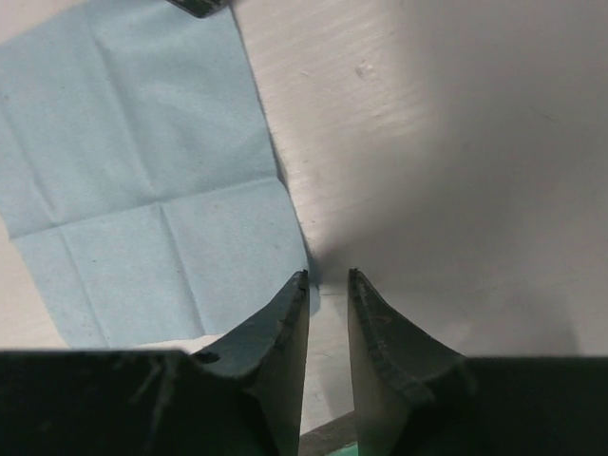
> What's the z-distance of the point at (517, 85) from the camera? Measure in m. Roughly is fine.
0.12 meters.
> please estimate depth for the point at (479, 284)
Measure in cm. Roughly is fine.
14 centimeters.
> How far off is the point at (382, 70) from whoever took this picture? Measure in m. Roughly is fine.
0.13 meters.
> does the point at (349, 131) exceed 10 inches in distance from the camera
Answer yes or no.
No.
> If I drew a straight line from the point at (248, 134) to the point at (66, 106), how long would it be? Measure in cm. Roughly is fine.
8 centimeters.
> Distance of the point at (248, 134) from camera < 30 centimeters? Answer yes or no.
Yes.
